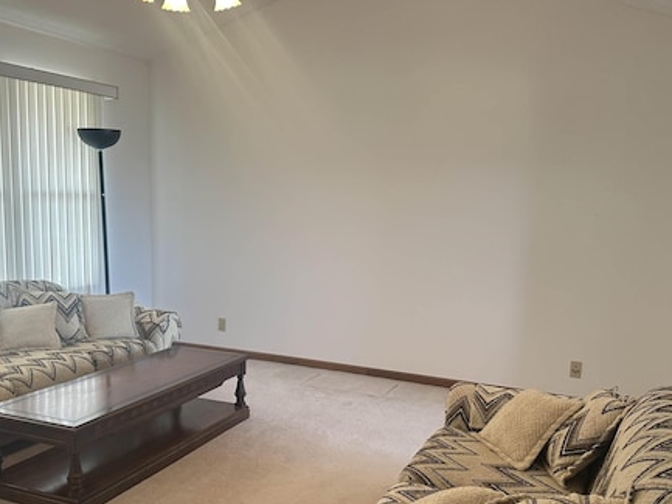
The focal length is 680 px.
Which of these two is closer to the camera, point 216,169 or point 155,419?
point 155,419

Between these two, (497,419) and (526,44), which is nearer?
(497,419)

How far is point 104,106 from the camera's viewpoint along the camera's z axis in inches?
218

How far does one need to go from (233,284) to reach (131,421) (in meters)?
2.61

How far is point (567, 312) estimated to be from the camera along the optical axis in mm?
4676

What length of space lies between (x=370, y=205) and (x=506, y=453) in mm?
2794

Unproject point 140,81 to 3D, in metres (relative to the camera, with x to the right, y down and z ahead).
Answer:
(-1.67, -1.45, 5.85)

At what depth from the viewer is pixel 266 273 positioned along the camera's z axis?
5652mm

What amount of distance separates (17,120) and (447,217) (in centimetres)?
312

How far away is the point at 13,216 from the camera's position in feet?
15.6

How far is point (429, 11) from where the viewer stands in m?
4.92

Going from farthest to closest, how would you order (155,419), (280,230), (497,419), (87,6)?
1. (280,230)
2. (87,6)
3. (155,419)
4. (497,419)

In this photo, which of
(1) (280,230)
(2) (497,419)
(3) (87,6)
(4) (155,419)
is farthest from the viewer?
(1) (280,230)

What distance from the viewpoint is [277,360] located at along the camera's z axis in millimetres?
5645

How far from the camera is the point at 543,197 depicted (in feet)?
15.4

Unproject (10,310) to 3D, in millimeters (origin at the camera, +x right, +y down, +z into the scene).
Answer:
(-2079, 376, 4246)

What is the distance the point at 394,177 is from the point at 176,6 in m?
2.48

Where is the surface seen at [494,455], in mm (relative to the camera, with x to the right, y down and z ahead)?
(643, 827, 2732)

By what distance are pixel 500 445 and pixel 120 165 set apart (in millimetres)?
4149

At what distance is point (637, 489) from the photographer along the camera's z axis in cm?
165

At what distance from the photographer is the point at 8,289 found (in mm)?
4458

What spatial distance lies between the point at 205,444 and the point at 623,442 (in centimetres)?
235

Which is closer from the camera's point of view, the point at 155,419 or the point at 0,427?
the point at 0,427
